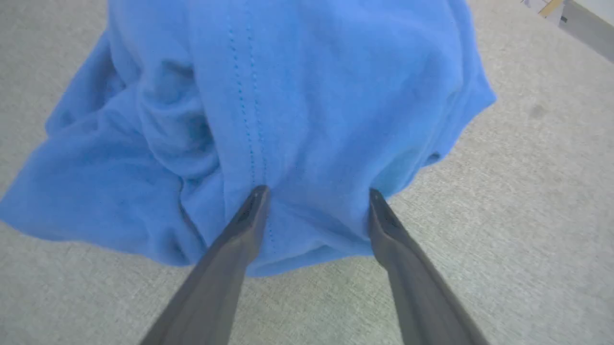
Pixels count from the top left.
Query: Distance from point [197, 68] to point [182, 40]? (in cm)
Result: 1.0 cm
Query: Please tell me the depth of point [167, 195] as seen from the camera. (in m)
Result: 0.098 m
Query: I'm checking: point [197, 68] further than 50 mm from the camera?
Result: Yep
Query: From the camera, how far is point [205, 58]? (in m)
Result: 0.075 m
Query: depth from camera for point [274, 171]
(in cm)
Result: 9.8 cm
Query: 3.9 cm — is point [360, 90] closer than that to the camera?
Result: Nope
